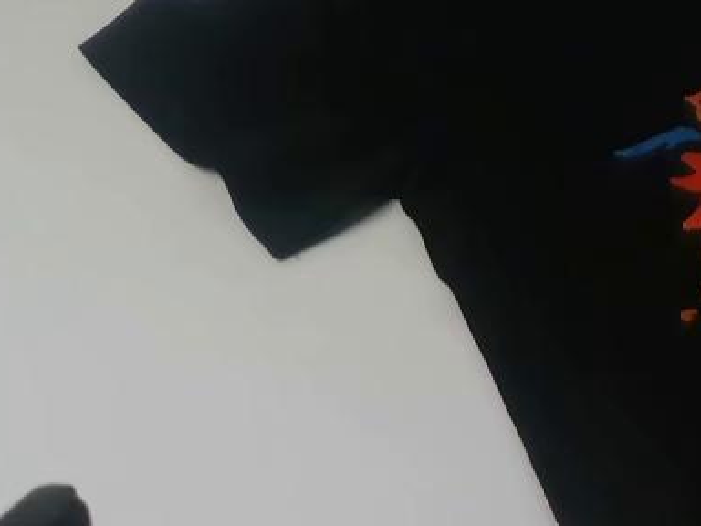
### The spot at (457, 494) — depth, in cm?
39.3 cm.

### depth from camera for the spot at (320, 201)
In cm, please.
46.9 cm.

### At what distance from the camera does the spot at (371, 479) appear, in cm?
39.7 cm.

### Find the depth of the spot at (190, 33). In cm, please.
52.8 cm.

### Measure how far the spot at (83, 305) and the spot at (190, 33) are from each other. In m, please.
0.156 m.

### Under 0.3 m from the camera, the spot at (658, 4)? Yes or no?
No.

